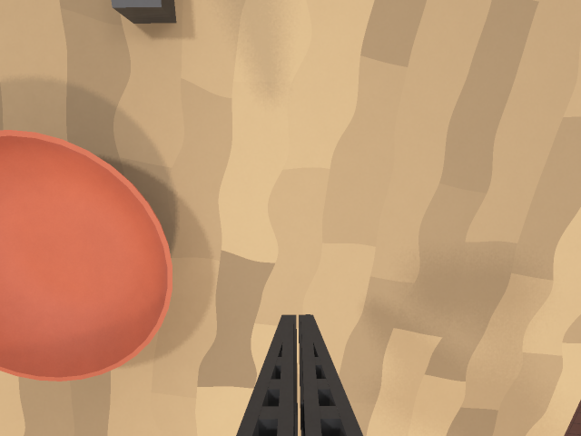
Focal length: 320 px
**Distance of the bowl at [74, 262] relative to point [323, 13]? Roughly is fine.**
227 millimetres.

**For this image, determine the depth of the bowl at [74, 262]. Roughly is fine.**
221 millimetres.

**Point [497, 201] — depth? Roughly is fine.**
225 millimetres.

